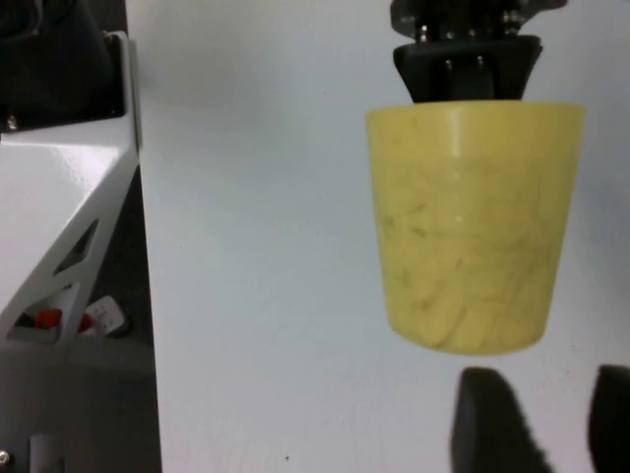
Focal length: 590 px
straight-line distance the white bracket at (68, 227) to the spot at (326, 177):
207 mm
shallower of the spot at (435, 419) and the white bracket at (68, 227):
the spot at (435, 419)
the spot at (409, 452) depth value:
372 mm
camera range to the spot at (326, 177):
456 mm
the spot at (382, 348) compared to the spot at (569, 75), nearer:
the spot at (382, 348)
the spot at (240, 387) observed depth:
395 mm
the spot at (206, 261) z distance from camera:
434 mm
